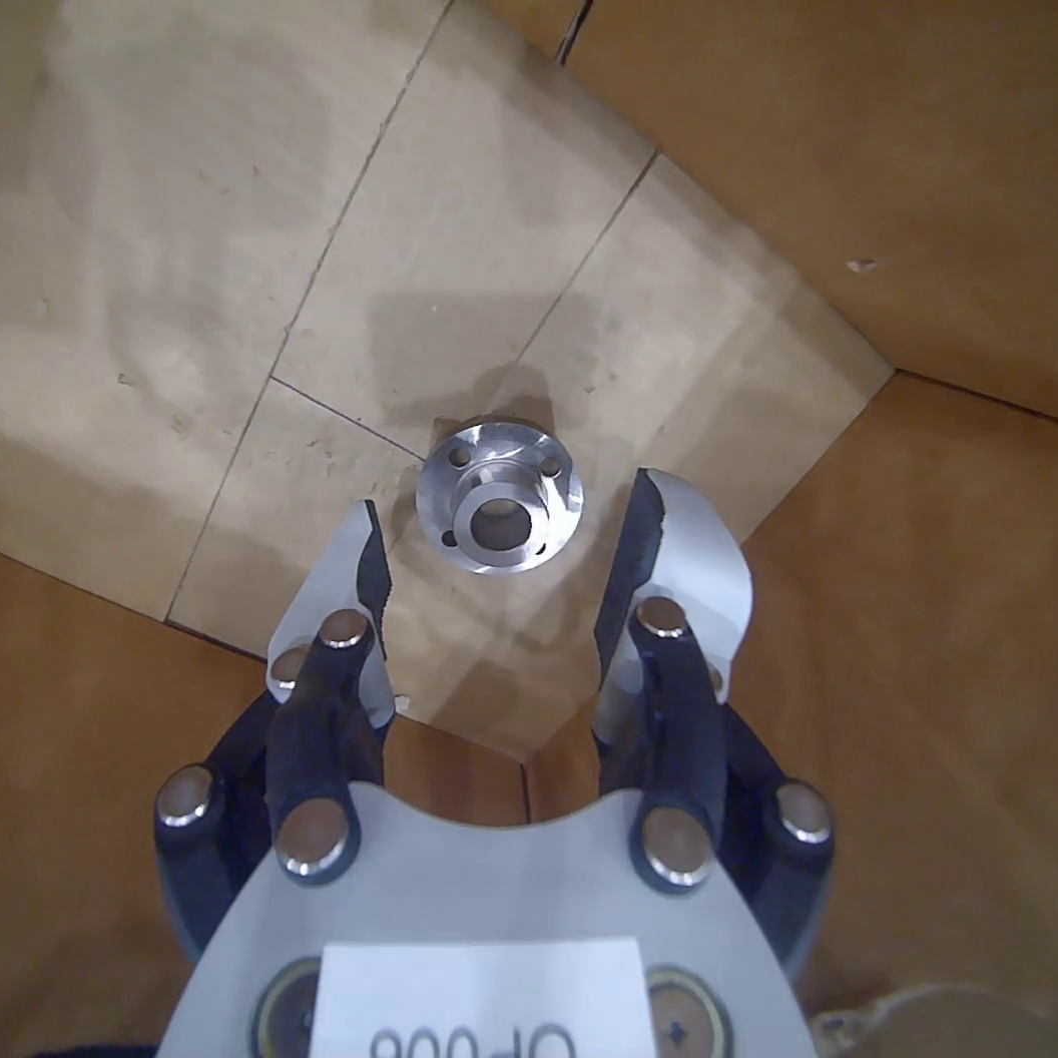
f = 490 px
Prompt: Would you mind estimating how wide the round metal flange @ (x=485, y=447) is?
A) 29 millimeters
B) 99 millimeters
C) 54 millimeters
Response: C)

